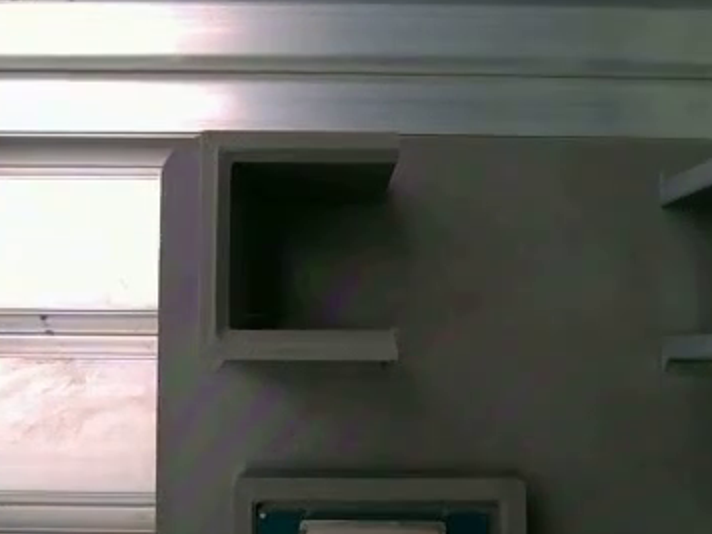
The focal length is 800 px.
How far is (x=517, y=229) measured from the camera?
17.3 cm

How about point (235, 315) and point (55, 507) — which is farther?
point (55, 507)

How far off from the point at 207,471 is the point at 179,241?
0.05m

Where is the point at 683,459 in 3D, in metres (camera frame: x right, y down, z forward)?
(0.069, 0.041, 0.170)

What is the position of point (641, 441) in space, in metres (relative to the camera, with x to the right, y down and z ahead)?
(0.060, 0.037, 0.169)

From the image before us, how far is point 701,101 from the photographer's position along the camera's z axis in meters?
0.18

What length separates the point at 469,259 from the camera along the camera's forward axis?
17.2 centimetres

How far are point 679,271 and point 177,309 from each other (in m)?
0.11

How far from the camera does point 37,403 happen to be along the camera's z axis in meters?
0.17

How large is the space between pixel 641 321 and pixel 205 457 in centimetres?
9.7

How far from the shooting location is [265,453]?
0.542 ft

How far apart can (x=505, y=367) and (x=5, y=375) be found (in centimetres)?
10.9

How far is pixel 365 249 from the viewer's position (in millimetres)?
171

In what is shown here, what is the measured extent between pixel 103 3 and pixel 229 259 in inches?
3.34

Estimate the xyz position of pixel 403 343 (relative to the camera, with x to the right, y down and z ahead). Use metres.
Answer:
(0.010, 0.016, 0.169)

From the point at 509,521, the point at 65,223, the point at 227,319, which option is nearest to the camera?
the point at 227,319

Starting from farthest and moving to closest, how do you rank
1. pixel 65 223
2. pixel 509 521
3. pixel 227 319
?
pixel 65 223, pixel 509 521, pixel 227 319

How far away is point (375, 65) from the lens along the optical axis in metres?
0.18

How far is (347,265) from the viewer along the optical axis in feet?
0.56

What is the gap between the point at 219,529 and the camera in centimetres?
16.3

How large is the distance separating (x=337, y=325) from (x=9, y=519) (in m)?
0.09

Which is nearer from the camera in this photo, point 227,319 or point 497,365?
point 227,319
